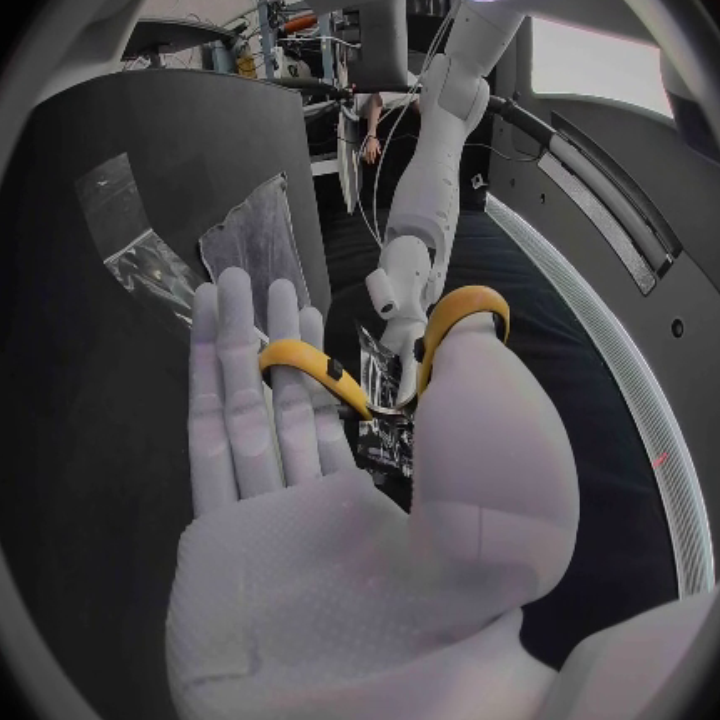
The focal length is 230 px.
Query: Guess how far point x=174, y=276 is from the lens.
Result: 0.17 m
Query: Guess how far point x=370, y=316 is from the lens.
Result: 1.31 m
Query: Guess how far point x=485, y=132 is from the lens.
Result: 1.81 m
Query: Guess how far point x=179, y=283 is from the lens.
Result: 0.17 m
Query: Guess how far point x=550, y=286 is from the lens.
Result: 1.41 m
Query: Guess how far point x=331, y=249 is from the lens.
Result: 1.90 m
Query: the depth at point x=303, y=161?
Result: 0.52 m
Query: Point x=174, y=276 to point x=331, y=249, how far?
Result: 1.88 m
